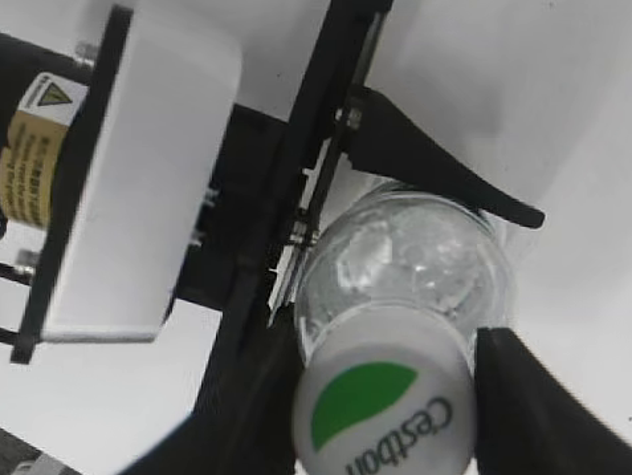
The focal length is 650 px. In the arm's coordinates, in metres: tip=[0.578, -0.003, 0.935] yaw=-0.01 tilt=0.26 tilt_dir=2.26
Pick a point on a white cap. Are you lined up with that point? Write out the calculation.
White cap: pixel (380, 425)
Going straight down, the gripper lands at: (389, 378)
Error right in the picture ~ 0.002 m
Error up in the picture ~ 0.001 m
Picture right, in the arm's axes = (cos(yaw), sin(yaw)) = (cos(-0.01), sin(-0.01)) = (1.000, -0.010)
Picture up, in the arm's axes = (-sin(yaw), cos(yaw)) = (0.010, 1.000)
Move = error right * picture right + error up * picture up = 0.002 * (1.000, -0.010) + 0.001 * (0.010, 1.000) = (0.002, 0.001) m
New position = tip + move = (0.578, -0.003) + (0.002, 0.001) = (0.580, -0.002) m
Distance to move = sqrt(0.002**2 + 0.001**2) = 0.002 m
Lined up (within 0.02 m)? 0.002 < 0.02, so yes
